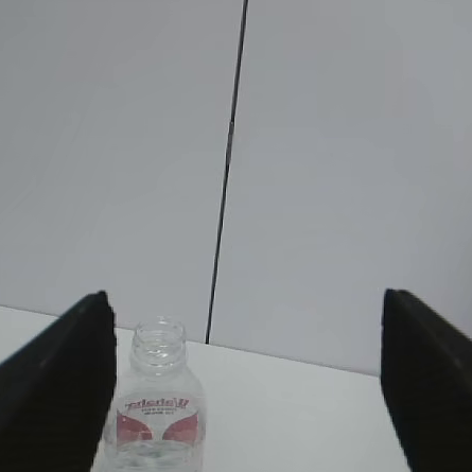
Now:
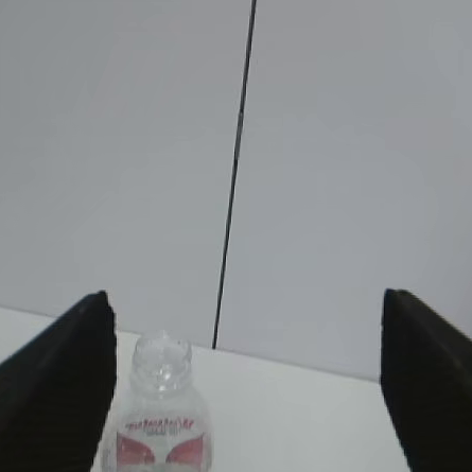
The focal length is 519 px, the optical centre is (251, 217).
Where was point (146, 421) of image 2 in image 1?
[145, 401]
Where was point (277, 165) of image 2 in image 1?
[267, 168]
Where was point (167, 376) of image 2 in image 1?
[164, 355]
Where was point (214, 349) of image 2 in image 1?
[208, 344]
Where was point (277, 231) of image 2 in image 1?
[267, 231]
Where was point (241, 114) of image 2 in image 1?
[232, 119]
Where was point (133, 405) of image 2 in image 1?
[132, 384]
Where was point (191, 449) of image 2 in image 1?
[186, 426]
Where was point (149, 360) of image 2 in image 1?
[147, 343]
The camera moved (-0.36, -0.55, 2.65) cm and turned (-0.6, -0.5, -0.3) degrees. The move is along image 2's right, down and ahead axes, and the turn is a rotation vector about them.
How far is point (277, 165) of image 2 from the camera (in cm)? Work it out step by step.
Match in image 1: (267, 168)
Lens distortion: small
Corrected for the turn = (267, 168) rotated by (0.6, 0.5, 0.3) degrees = (272, 163)
Disparity in x = 272 - 277 = -5 px, too small to triangulate
Depth by eye ≈ 48.8 cm
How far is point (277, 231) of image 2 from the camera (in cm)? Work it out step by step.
Match in image 1: (267, 231)
Lens distortion: small
Corrected for the turn = (267, 231) rotated by (0.6, 0.5, 0.3) degrees = (271, 226)
Disparity in x = 271 - 277 = -6 px, too small to triangulate
Depth by eye ≈ 51.7 cm
